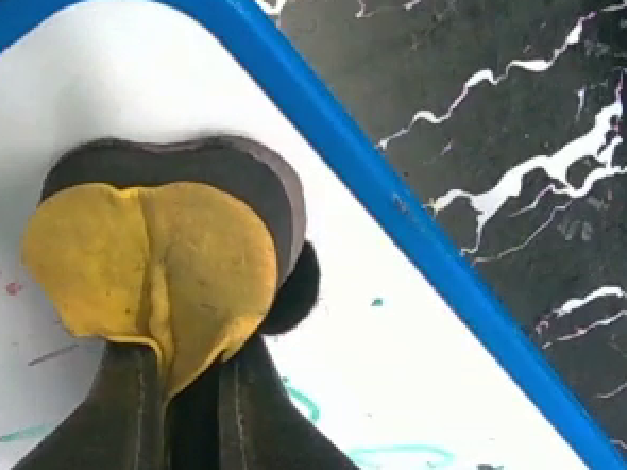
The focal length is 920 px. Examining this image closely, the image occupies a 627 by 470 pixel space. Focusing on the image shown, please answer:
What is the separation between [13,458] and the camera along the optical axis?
0.177 meters

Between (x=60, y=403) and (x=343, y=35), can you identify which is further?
(x=343, y=35)

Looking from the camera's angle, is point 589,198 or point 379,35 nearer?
point 379,35

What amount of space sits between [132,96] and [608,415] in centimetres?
28.3

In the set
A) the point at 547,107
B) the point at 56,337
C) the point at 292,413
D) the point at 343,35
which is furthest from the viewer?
the point at 547,107

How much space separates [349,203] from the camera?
0.137m

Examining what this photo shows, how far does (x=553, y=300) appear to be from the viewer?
0.339 m

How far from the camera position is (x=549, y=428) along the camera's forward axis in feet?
0.575

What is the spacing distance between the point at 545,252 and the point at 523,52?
0.230ft

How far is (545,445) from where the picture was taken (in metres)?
0.178

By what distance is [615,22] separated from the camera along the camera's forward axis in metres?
0.321

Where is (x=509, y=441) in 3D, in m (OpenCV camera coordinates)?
(0.035, 0.038, 0.176)

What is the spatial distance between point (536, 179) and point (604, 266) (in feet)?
0.143

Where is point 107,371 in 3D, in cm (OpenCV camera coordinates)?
(-2.7, 1.7, 11.6)

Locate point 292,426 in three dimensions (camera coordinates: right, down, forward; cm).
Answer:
(-0.3, 2.1, 10.0)

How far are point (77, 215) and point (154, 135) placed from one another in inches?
0.66

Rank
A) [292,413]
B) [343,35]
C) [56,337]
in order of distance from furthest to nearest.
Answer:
[343,35]
[56,337]
[292,413]

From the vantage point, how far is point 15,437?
173 millimetres

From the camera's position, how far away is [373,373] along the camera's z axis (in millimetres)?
163

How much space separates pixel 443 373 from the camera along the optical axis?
163mm

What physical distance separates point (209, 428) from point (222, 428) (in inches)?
0.64

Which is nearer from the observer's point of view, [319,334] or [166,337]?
[166,337]

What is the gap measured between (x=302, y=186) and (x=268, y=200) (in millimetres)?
17
